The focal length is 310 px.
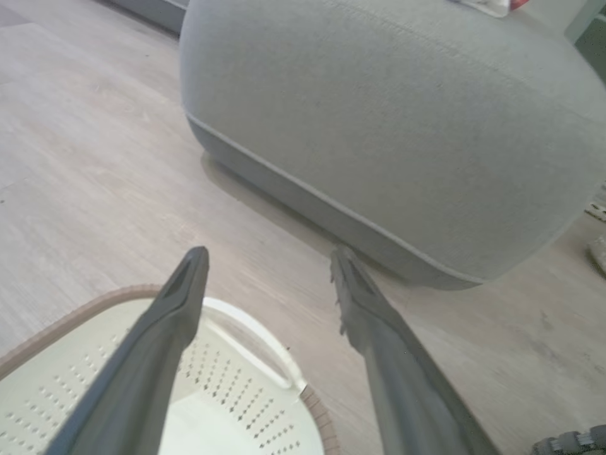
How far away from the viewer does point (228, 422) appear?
339 millimetres

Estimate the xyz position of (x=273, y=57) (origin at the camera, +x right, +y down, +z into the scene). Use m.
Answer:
(-0.039, -0.221, 0.390)

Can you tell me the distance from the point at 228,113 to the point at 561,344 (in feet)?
2.381

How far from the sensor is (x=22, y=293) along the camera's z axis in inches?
14.29

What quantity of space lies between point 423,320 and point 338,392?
205 mm

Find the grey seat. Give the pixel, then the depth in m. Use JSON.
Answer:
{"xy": [400, 119], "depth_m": 0.365}

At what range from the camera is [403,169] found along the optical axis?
39.3 centimetres

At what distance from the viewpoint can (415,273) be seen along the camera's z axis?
1.613 ft

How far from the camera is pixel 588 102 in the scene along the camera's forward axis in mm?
318

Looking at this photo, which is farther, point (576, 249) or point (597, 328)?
point (576, 249)

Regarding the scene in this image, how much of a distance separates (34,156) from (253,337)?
552mm

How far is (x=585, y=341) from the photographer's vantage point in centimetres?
61.8

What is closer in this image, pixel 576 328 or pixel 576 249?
pixel 576 328

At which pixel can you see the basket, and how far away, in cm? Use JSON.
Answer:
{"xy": [9, 370], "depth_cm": 19.8}

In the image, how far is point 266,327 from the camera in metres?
0.441

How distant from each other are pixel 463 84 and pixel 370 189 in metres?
0.161

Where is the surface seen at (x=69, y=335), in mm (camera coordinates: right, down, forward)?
(-185, 86, 228)

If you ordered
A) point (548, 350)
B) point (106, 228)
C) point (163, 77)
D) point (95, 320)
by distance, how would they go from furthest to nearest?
point (163, 77) > point (548, 350) > point (106, 228) > point (95, 320)

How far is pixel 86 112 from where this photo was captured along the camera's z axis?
2.045 feet
